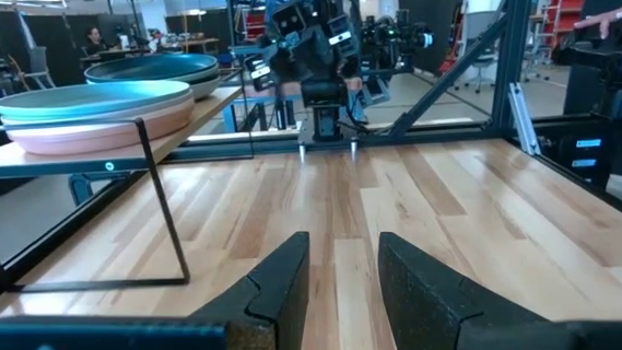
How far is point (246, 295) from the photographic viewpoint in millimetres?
65

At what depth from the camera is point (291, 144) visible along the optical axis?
0.766 m

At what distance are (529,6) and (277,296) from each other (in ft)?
2.555

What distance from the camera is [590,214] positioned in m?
0.433

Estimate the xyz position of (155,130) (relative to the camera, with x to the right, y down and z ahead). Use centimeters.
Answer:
(-15.4, -4.4, 35.3)

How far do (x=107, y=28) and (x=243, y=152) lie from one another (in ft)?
13.476

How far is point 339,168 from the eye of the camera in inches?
25.44

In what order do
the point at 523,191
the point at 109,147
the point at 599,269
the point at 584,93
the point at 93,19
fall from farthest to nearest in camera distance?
1. the point at 93,19
2. the point at 584,93
3. the point at 523,191
4. the point at 599,269
5. the point at 109,147

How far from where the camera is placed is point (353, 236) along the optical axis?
43.3cm

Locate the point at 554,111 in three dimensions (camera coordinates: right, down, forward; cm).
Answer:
(238.9, -62.6, 342.3)

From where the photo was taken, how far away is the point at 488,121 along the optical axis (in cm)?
74.1

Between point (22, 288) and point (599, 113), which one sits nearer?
point (22, 288)

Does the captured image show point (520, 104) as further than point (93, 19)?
No

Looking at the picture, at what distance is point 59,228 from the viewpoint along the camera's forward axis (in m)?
0.486

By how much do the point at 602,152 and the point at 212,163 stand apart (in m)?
0.812

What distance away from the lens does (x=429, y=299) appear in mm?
69

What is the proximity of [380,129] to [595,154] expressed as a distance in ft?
1.472

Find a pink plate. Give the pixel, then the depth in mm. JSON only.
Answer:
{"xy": [107, 137], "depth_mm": 308}
